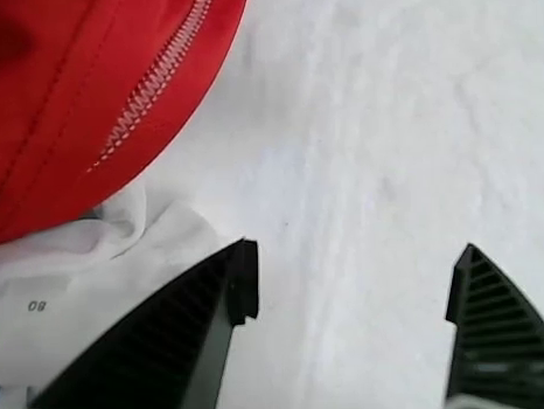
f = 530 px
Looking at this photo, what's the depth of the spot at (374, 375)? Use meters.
roughly 0.208 m
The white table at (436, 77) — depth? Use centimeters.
roughly 18.2 cm
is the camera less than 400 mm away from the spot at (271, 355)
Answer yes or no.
yes
